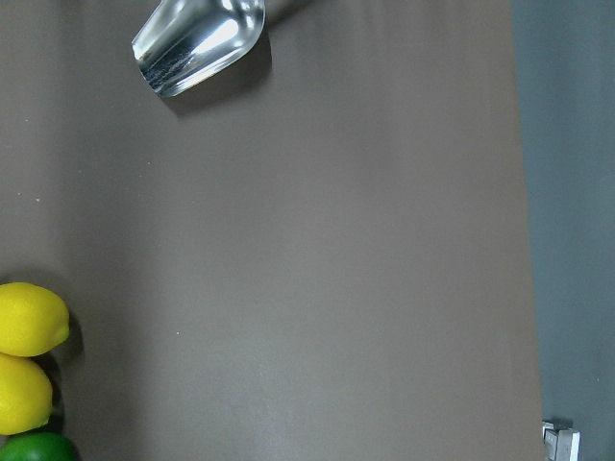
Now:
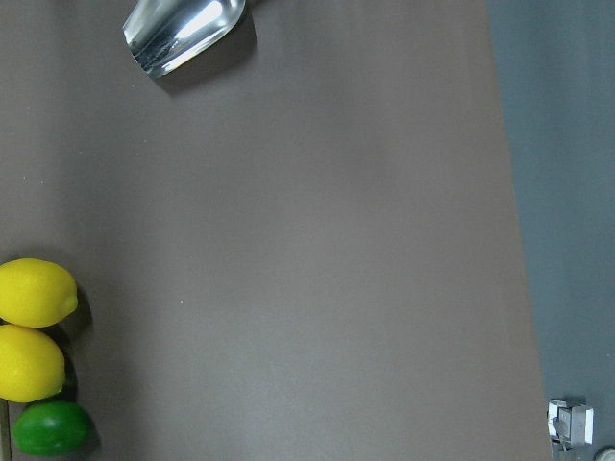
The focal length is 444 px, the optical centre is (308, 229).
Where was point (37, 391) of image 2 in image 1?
[22, 423]
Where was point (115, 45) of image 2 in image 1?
[123, 60]
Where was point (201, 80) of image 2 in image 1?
[211, 101]
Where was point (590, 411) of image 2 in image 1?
[576, 435]
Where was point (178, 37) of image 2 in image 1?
[192, 55]
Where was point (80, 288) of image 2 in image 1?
[72, 315]
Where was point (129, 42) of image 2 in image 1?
[138, 57]
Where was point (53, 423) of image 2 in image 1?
[37, 456]
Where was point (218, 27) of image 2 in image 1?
[234, 47]
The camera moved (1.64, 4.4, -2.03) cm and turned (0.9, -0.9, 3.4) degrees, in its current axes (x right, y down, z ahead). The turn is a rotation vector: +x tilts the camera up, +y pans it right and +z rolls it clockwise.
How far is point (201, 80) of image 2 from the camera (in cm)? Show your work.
Match in image 1: (211, 101)
Lens distortion: small
With the camera's turn undone = (211, 101) rotated by (-0.9, 0.9, -3.4) degrees = (212, 115)
Disparity in y = 115 - 80 = 35 px
Pixels from centre = 115 - 229 = -114 px
Depth = (focal length * move down - pixels from centre * move ahead) / disparity = (444 * 4.4 - (-114) * (-2.03)) / 35 = (1953.6 - 231.42) / 35 = 1722.18 / 35 = 49.2 cm
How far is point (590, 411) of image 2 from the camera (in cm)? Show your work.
Match in image 1: (576, 435)
Lens distortion: small
With the camera's turn undone = (576, 435) rotated by (-0.9, 0.9, -3.4) degrees = (600, 429)
Disparity in y = 429 - 411 = 18 px
Pixels from centre = 429 - 229 = 200 px
Depth = (focal length * move down - pixels from centre * move ahead) / disparity = (444 * 4.4 - 200 * (-2.03)) / 18 = (1953.6 - (-406)) / 18 = 2359.6 / 18 = 131.1 cm
